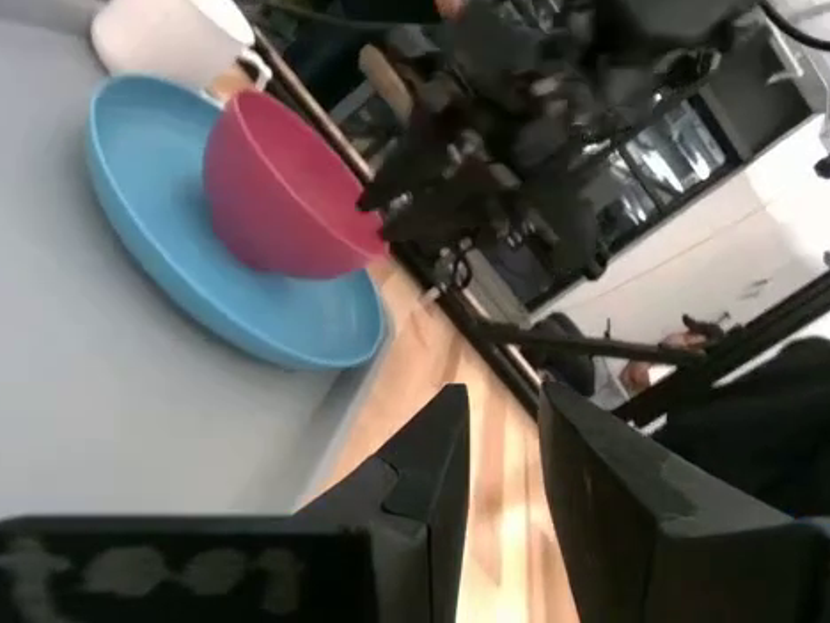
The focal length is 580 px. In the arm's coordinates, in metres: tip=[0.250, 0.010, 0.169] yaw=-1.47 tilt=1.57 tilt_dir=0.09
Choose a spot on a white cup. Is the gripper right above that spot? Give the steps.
White cup: pixel (172, 31)
Going straight down, the gripper lands: below the image
Error right in the image ~ -0.219 m
Error up in the image ~ 0.368 m
Image right, in the arm's axes = (cos(yaw), sin(yaw)) = (cos(-1.47), sin(-1.47)) = (0.101, -0.995)
Image up, in the arm's axes = (-sin(yaw), cos(yaw)) = (0.995, 0.101)
Move = error right * image right + error up * image up = -0.219 * (0.101, -0.995) + 0.368 * (0.995, 0.101) = (0.344, 0.255) m
Goal = tip + move = (0.250, 0.010) + (0.344, 0.255) = (0.594, 0.265) m
Distance to move = sqrt(0.344**2 + 0.255**2) = 0.428 m
Lined up (within 0.02 m)? 0.428 >= 0.02, so no
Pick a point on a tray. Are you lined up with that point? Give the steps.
Tray: pixel (73, 403)
Going straight down, the gripper lands: below the image
Error right in the image ~ -0.059 m
Error up in the image ~ 0.135 m
Image right, in the arm's axes = (cos(yaw), sin(yaw)) = (cos(-1.47), sin(-1.47)) = (0.101, -0.995)
Image up, in the arm's axes = (-sin(yaw), cos(yaw)) = (0.995, 0.101)
Move = error right * image right + error up * image up = -0.059 * (0.101, -0.995) + 0.135 * (0.995, 0.101) = (0.128, 0.072) m
Goal = tip + move = (0.250, 0.010) + (0.128, 0.072) = (0.378, 0.082) m
Distance to move = sqrt(0.128**2 + 0.072**2) = 0.147 m
Lined up (within 0.02 m)? 0.147 >= 0.02, so no
